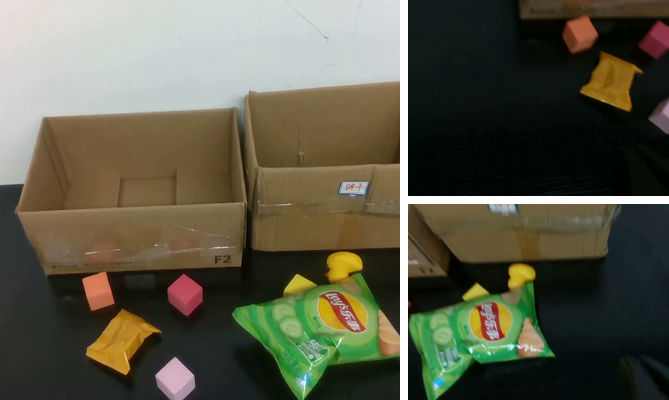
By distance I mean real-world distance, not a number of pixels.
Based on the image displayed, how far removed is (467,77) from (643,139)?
0.901ft

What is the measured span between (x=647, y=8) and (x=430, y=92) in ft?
1.21

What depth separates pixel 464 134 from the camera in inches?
13.16

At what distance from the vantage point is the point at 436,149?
12.74 inches

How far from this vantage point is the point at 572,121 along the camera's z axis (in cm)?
35.9

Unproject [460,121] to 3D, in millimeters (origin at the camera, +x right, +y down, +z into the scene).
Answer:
(-105, 27, 340)

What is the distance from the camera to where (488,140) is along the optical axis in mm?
335

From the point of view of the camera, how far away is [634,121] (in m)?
0.37

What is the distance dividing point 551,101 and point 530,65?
0.07 metres

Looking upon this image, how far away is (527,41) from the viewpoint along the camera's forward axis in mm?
401

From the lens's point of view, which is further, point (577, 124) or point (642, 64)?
point (642, 64)

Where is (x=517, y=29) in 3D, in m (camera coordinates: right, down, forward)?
(-0.033, -0.119, 0.407)

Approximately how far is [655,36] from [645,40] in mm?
18

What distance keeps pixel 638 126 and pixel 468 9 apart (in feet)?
1.07

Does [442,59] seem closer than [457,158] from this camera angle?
No

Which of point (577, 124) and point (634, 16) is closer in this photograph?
point (577, 124)

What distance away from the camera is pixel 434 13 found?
0.40 m

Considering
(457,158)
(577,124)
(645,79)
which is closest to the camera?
(457,158)

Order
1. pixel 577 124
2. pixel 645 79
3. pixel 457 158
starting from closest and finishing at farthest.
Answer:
pixel 457 158
pixel 577 124
pixel 645 79

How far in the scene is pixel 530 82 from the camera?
14.72 inches

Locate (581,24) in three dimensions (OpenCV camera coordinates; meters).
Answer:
(0.069, -0.119, 0.382)

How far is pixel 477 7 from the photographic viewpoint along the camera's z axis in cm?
41.5

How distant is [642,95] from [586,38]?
12.5 cm
